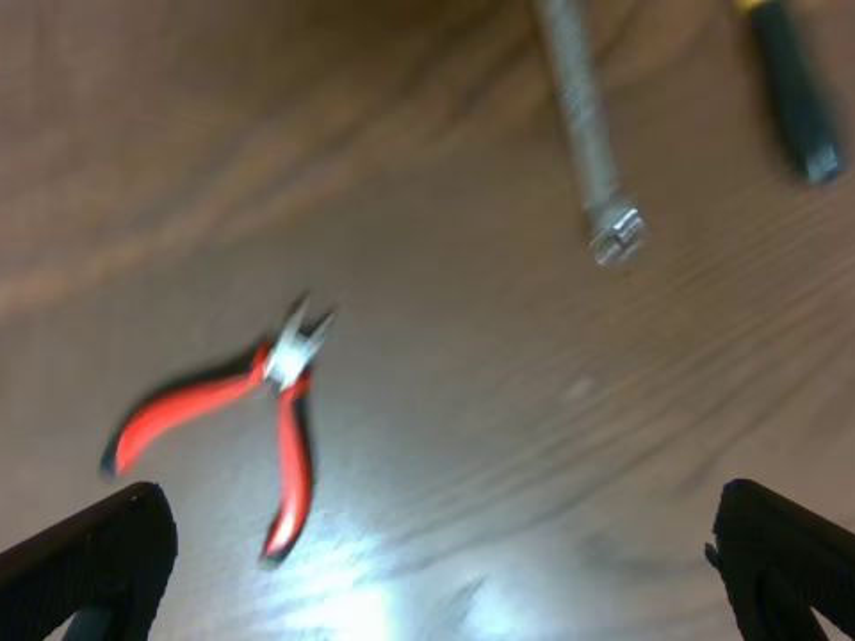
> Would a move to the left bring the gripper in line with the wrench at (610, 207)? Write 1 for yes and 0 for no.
0
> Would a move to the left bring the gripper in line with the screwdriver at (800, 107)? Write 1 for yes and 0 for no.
0
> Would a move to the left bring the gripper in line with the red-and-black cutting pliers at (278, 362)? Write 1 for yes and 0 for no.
1
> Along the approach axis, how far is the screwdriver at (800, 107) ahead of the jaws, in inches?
7 inches
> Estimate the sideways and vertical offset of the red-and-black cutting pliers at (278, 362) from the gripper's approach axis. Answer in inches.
left 3 inches; down 2 inches
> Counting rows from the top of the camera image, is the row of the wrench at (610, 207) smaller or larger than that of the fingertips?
smaller
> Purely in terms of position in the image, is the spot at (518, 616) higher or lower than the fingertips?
lower
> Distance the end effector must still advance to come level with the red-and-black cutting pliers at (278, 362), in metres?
0.14 metres
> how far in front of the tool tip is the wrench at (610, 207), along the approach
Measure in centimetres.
17 centimetres
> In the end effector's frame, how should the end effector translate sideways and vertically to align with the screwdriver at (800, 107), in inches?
right 6 inches; up 2 inches
